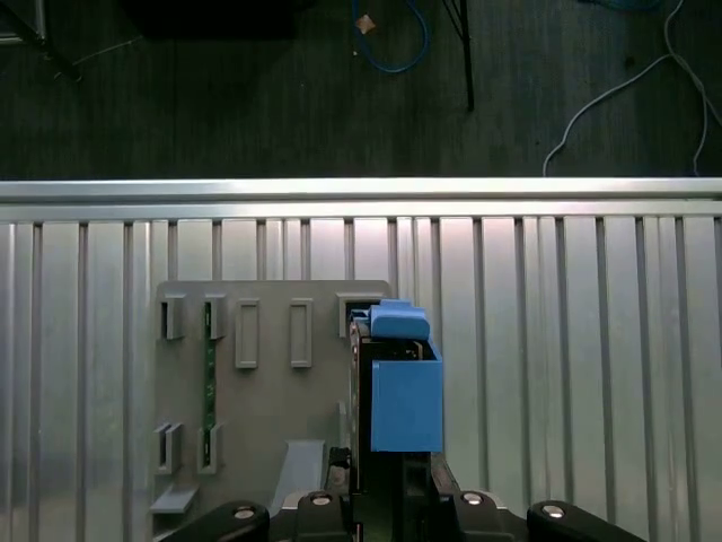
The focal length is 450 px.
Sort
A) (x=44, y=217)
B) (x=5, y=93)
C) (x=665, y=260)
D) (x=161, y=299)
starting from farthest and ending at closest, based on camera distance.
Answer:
(x=5, y=93) > (x=665, y=260) > (x=44, y=217) > (x=161, y=299)

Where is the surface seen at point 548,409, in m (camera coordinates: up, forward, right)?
(-0.123, 0.410, 0.173)

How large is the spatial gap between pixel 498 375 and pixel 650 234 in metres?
0.201

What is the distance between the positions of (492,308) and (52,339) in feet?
1.294

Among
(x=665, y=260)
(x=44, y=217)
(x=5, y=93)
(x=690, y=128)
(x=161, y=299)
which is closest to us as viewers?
(x=161, y=299)

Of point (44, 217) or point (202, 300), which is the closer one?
point (202, 300)

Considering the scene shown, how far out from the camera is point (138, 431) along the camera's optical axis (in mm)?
388

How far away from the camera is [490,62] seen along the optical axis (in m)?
1.303

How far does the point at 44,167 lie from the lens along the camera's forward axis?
121.7 cm

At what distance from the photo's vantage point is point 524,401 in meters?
0.410

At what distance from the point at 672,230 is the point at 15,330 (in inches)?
24.10

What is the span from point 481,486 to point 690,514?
0.671 ft

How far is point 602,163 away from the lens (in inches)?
51.33

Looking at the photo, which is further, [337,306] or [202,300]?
[337,306]

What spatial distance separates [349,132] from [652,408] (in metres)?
1.047

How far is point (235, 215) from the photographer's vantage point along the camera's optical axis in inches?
15.81

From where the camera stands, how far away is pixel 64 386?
1.268 ft

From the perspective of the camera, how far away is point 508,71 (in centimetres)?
130.5

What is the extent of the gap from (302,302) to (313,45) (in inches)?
44.20

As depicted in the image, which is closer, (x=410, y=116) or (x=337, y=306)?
(x=337, y=306)

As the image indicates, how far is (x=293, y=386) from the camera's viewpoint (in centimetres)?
39.0

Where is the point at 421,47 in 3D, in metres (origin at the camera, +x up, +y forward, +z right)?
(0.664, 1.291, 0.174)

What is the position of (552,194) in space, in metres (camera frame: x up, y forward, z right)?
(0.077, 0.423, 0.182)
